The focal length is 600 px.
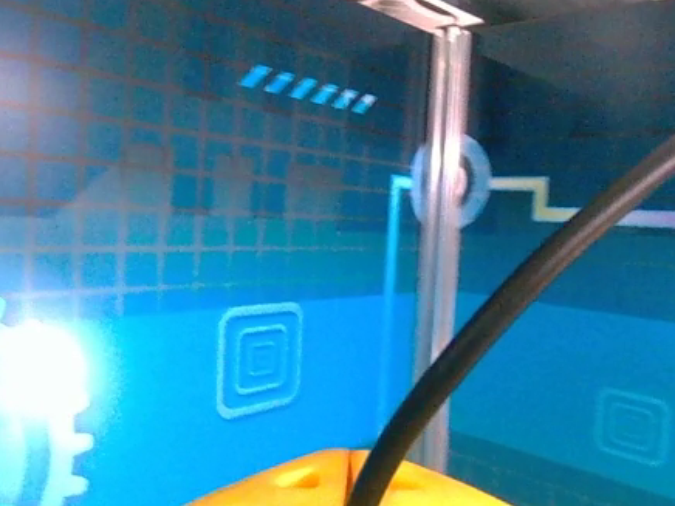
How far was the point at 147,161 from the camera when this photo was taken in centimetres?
51.7

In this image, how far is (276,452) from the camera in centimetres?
65.3

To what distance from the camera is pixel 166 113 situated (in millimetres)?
524

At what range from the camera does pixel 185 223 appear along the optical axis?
0.548 metres

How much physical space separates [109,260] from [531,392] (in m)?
0.514

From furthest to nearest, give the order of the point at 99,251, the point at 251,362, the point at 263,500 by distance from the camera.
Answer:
1. the point at 251,362
2. the point at 99,251
3. the point at 263,500

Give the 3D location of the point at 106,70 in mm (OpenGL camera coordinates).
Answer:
(-185, 146, -483)

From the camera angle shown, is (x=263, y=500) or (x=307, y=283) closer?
(x=263, y=500)

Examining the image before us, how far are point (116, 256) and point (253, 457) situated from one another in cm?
26.5

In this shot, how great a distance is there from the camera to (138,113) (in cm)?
50.6

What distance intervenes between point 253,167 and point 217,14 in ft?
0.471

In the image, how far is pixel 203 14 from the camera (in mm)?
542

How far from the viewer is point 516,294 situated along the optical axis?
0.228 ft

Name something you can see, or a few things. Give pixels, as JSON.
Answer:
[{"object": "black cable", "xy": [544, 265]}]

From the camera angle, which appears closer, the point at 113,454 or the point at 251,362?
the point at 113,454

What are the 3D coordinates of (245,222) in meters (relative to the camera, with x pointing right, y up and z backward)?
(-0.091, 0.030, -0.596)

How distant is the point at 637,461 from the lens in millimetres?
651

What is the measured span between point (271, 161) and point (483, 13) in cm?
382.7
